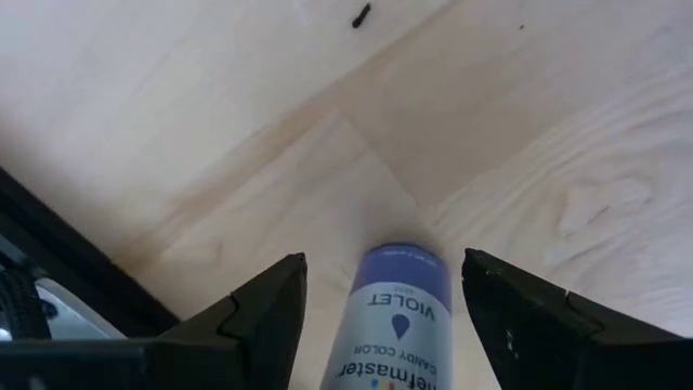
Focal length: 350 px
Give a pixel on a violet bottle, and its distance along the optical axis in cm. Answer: (395,326), 9.7 centimetres
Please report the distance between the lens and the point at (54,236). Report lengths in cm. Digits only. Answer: 13.6
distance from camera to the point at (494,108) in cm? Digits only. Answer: 10.8
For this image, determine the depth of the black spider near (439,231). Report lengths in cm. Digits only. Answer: Not in this picture.
